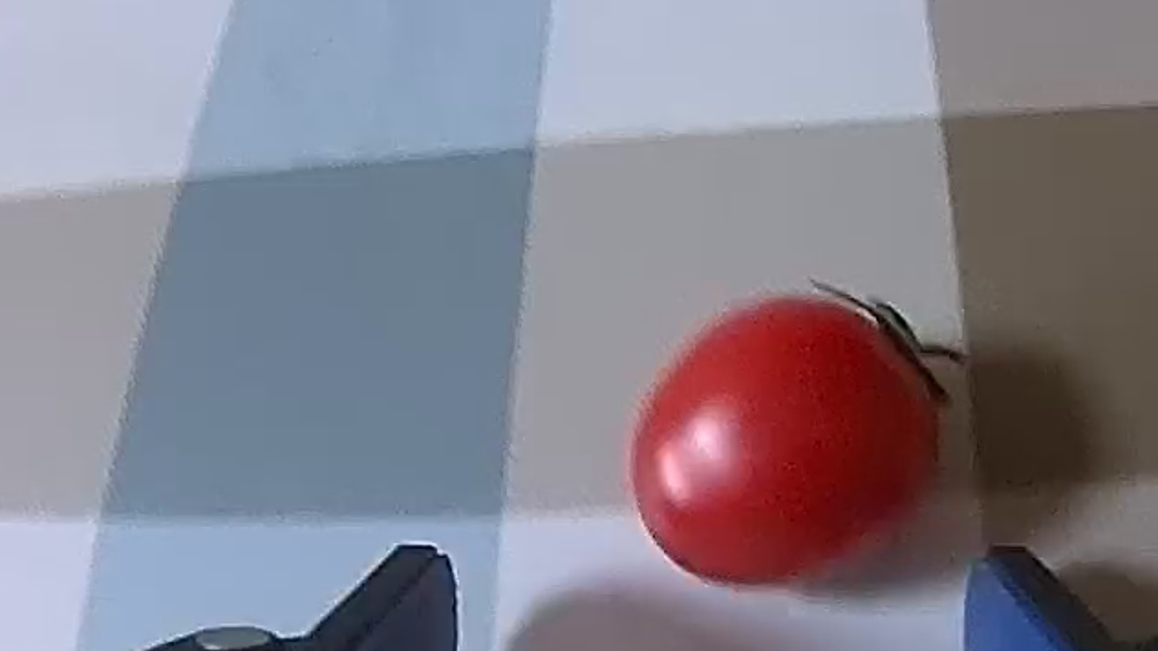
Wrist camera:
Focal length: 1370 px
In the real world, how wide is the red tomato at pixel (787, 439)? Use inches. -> 1.4 inches
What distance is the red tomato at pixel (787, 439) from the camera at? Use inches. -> 6.1 inches
